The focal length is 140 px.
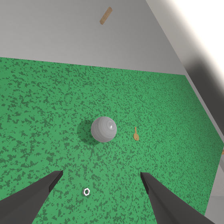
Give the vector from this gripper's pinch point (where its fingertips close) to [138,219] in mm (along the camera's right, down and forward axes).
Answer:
(77, 213, 214)

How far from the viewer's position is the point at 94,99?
420mm

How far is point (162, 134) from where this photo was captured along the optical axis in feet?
1.918

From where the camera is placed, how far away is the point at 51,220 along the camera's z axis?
239 mm

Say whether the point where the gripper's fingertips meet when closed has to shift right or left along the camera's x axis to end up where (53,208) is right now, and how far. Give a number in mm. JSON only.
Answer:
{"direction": "left", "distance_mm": 96}

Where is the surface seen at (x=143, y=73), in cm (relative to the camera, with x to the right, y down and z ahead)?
(16.5, -20.3, 71.4)

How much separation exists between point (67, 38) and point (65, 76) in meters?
1.260

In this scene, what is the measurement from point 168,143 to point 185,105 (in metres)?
0.458

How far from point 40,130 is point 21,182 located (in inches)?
3.88

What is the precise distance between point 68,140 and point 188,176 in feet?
1.787

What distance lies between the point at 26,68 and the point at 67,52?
1.129 m

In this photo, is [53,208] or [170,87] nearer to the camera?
[53,208]

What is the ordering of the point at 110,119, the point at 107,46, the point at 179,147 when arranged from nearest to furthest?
the point at 110,119 < the point at 179,147 < the point at 107,46

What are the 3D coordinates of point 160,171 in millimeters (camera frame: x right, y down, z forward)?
(173, 211, 478)

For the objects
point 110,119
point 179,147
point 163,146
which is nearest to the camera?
point 110,119

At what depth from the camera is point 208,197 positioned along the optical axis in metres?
0.616

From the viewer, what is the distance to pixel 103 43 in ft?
5.915

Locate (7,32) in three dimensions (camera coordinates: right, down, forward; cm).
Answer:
(-78.0, -59.7, 101.6)

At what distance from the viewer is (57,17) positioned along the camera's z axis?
1.439m

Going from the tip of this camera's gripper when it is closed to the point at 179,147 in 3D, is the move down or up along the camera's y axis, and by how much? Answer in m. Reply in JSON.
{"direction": "down", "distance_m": 0.107}

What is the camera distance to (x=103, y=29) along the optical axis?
1.951 meters

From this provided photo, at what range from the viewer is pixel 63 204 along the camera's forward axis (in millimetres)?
259

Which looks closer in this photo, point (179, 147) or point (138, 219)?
point (138, 219)

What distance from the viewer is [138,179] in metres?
0.399

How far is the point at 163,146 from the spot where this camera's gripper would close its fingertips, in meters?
0.482

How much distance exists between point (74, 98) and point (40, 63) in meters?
0.122
